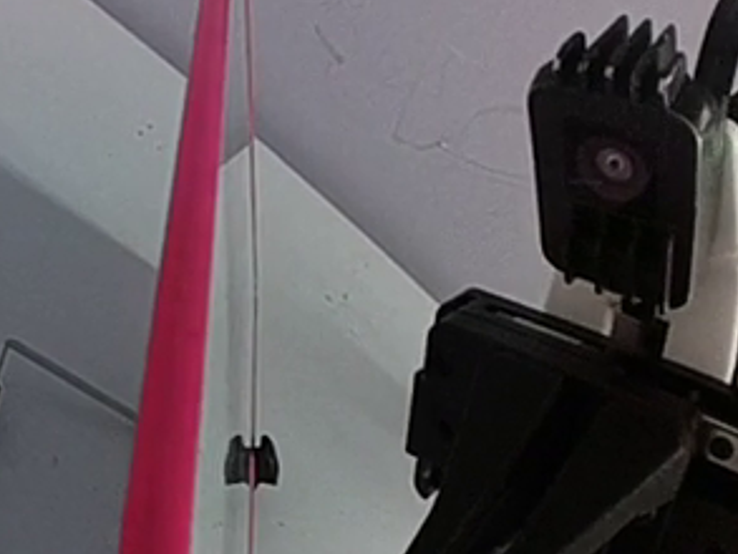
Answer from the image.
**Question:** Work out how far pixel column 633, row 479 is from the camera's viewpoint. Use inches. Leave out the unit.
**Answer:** 6.6

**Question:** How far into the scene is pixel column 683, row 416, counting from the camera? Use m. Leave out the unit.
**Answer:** 0.180

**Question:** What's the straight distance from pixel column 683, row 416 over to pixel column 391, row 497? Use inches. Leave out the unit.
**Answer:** 15.9

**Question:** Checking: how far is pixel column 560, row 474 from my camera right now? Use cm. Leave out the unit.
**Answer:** 17.2

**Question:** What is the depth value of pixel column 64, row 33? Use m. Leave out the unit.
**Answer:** 0.702

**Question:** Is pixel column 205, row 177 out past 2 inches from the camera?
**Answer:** Yes

